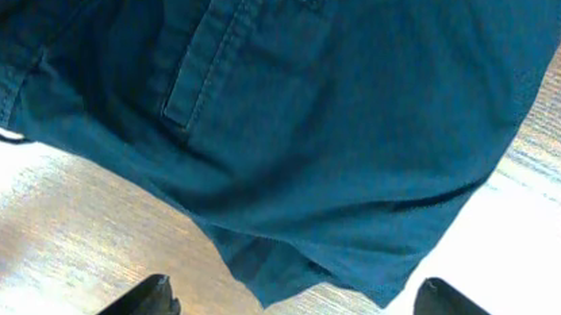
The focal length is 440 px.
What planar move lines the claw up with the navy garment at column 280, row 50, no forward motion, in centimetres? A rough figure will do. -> Left: 1 centimeter, up: 3 centimeters
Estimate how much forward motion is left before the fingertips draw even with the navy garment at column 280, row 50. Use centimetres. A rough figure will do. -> 10 centimeters
